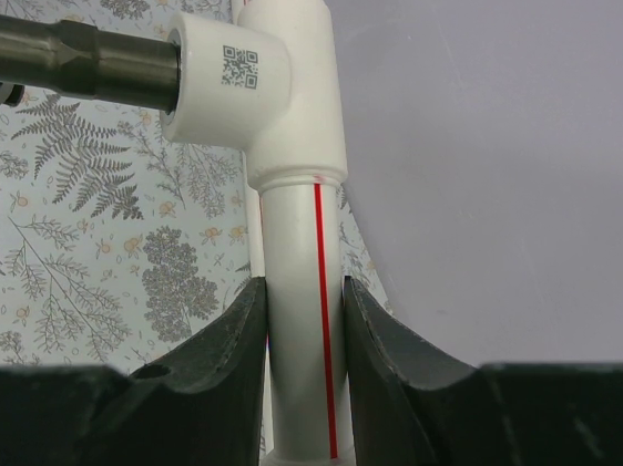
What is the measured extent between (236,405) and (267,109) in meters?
0.085

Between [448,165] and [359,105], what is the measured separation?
0.151 metres

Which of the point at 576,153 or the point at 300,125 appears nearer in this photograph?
the point at 300,125

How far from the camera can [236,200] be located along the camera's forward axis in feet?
1.847

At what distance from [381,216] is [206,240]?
0.880 ft

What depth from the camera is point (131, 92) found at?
11.8cm

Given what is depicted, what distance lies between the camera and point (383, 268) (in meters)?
0.697

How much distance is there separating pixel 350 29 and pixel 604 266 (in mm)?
415

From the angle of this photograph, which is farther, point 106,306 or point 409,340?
point 106,306

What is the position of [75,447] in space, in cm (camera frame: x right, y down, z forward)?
(-1.7, 1.6, 3.1)

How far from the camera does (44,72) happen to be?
10.8cm

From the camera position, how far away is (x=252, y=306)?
0.115 metres

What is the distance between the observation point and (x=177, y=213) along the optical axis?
20.19 inches

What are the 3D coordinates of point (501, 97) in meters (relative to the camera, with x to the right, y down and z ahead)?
(0.207, -0.147, 0.472)

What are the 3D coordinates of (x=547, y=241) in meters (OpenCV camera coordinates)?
(0.272, 0.010, 0.499)

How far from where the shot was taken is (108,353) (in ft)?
1.458

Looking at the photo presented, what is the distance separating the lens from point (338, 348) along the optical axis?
131 mm

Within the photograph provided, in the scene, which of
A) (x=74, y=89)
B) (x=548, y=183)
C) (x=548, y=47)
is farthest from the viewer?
(x=548, y=183)

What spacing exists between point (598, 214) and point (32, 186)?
0.577 metres

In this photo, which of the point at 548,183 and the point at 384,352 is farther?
the point at 548,183

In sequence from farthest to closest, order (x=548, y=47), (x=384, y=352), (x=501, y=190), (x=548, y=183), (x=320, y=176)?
(x=501, y=190) → (x=548, y=183) → (x=548, y=47) → (x=320, y=176) → (x=384, y=352)

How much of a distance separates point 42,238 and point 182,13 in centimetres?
38.8

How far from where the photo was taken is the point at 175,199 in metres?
0.514
